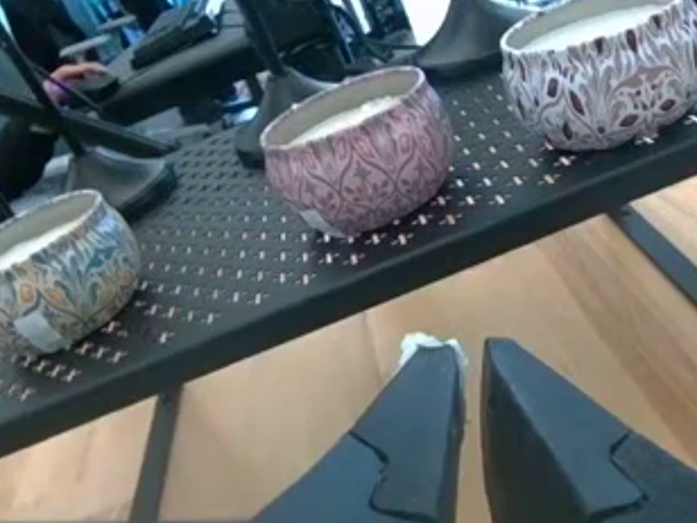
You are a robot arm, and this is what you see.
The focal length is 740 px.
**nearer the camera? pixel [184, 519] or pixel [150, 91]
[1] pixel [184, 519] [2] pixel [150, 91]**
[1] pixel [184, 519]

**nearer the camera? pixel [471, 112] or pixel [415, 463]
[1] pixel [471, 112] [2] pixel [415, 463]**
[2] pixel [415, 463]

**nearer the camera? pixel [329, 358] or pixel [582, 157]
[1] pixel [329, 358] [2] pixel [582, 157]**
[2] pixel [582, 157]

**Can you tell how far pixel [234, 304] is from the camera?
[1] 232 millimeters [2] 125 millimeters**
[1] 232 millimeters

